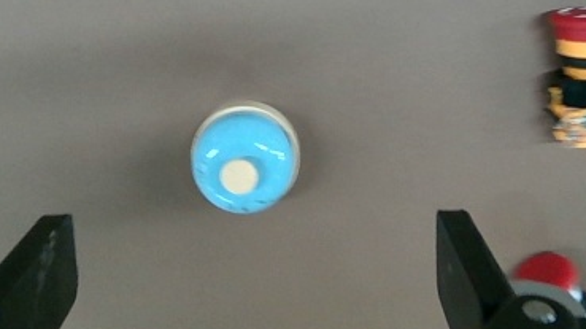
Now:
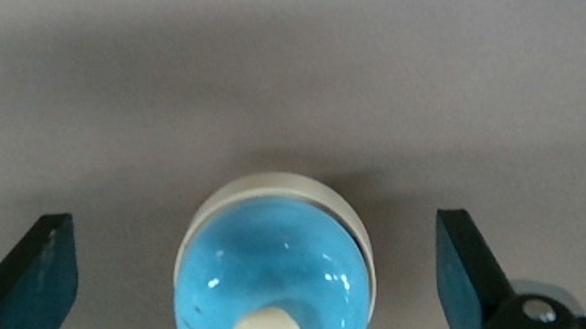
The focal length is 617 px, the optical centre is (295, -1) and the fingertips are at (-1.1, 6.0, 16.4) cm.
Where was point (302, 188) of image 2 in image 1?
[258, 106]
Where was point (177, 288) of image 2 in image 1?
[193, 156]
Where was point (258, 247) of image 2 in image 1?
[234, 133]
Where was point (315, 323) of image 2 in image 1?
[263, 168]
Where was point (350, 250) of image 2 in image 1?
[282, 136]
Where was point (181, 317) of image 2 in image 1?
[196, 168]
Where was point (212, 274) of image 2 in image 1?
[211, 147]
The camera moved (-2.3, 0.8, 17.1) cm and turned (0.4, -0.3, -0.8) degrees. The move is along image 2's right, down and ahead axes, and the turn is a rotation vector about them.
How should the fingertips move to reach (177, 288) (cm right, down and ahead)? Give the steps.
Match in image 1: (193, 156)
Lens distortion: small
Corrected for the turn = (193, 156) rotated by (-0.4, 0.3, 0.8) degrees = (194, 159)
Parallax in y = 159 − 288 = -129 px
Pixels from centre = 159 − (-1) = 160 px
Depth = (focal length × move down − pixels from centre × move ahead) / parallax = (617 × 0.8 − 160 × 17.1) / (-129) = (493.6 − 2736) / (-129) = -2242.4 / (-129) = 17.4 cm
Right of the camera = (x − centre x) × depth / focal length = (177 − 295) × 17.4 / 617 = -3.3 cm
Down from the camera = (y − centre y) × depth / focal length = (288 − (-1)) × 17.4 / 617 = 8.2 cm
Offset = (right, down, depth) − fingertips = (-3.3, 8.2, 17.4) − (-1.1, 6.0, 16.4) = (-2.2, 2.2, 1.0) cm
Between the fingers? no
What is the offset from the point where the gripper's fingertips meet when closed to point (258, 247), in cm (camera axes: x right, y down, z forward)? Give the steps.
Match in image 1: (234, 133)
Lens distortion: small
Corrected for the turn = (234, 133) rotated by (-0.4, 0.3, 0.8) degrees = (235, 137)
Parallax in y = 137 − 247 = -110 px
Pixels from centre = 137 − (-1) = 138 px
Depth = (focal length × move down − pixels from centre × move ahead) / parallax = (617 × 0.8 − 138 × 17.1) / (-110) = (493.6 − 2359.8) / (-110) = -1866.2 / (-110) = 17.0 cm
Right of the camera = (x − centre x) × depth / focal length = (258 − 295) × 17.0 / 617 = -1.0 cm
Down from the camera = (y − centre y) × depth / focal length = (247 − (-1)) × 17.0 / 617 = 6.8 cm
Offset = (right, down, depth) − fingertips = (-1.0, 6.8, 17.0) − (-1.1, 6.0, 16.4) = (0.1, 0.8, 0.6) cm
Between the fingers? maybe
